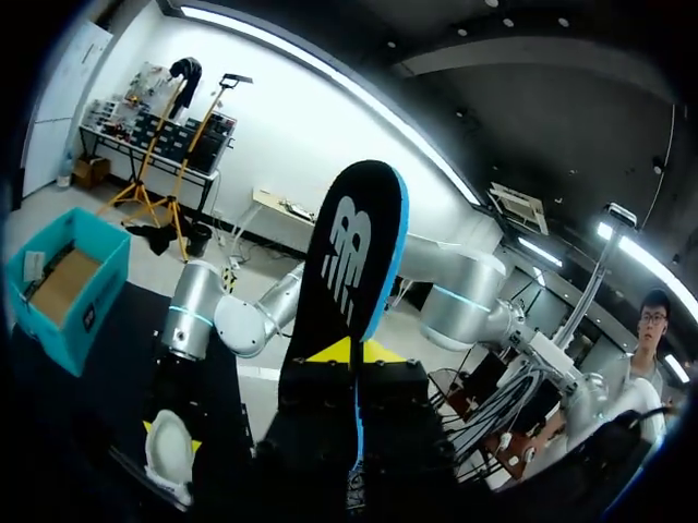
quick q: the surface at [309, 191] farther from cam than the surface at [251, 153]? Write 1 for yes and 0 for no. Answer: 1
How far off is the surface at [409, 344] from whoever took this picture? Measure in m. Answer: That's 2.93 meters.
How much farther off is the surface at [444, 195] than the surface at [195, 209]? Measure in m. Answer: About 1.34 meters.
Say which is more distant from the camera: the surface at [540, 201] or the surface at [273, 71]. Answer: The surface at [540, 201] is the farther one.
What's the as-the-crow-flies distance from the surface at [195, 209] to the surface at [273, 71]? Measure in m. Answer: Best guess: 2.09 meters.
